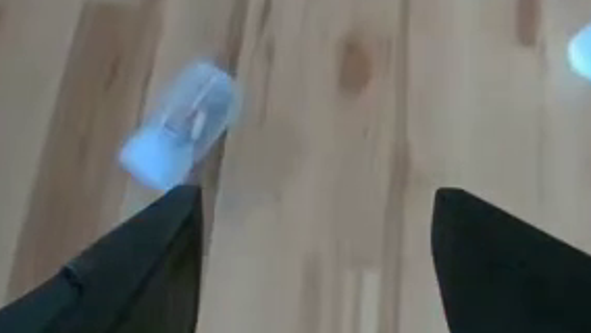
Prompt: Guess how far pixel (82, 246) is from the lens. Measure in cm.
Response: 32.0 cm

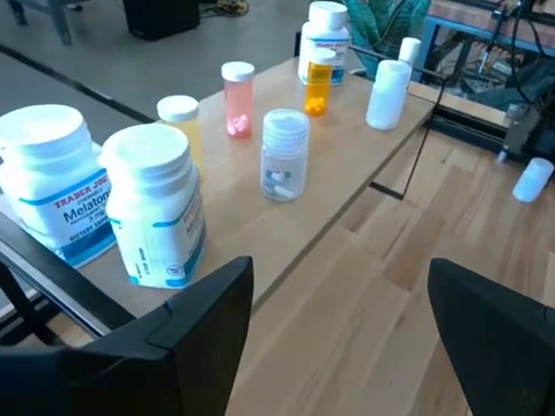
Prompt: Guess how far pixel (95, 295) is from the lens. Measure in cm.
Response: 18.0 cm

